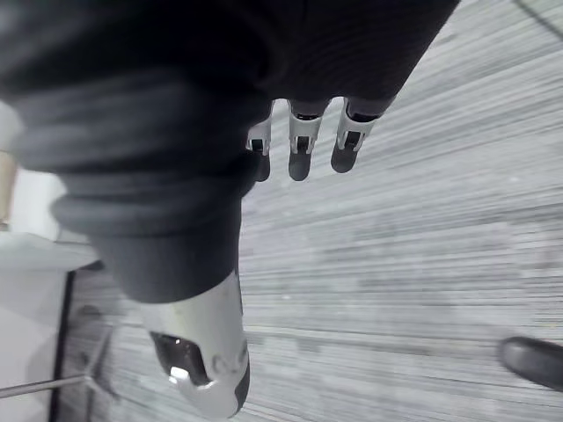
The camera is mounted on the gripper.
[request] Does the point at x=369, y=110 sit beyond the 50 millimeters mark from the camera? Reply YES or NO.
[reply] YES
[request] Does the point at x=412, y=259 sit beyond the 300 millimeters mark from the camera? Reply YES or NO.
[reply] YES
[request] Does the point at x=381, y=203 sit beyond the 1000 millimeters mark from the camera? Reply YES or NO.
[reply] NO
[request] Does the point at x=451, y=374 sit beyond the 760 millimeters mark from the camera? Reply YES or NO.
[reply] NO
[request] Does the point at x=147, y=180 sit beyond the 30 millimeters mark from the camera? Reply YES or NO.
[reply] YES
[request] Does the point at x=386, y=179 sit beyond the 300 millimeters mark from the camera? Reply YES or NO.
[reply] YES
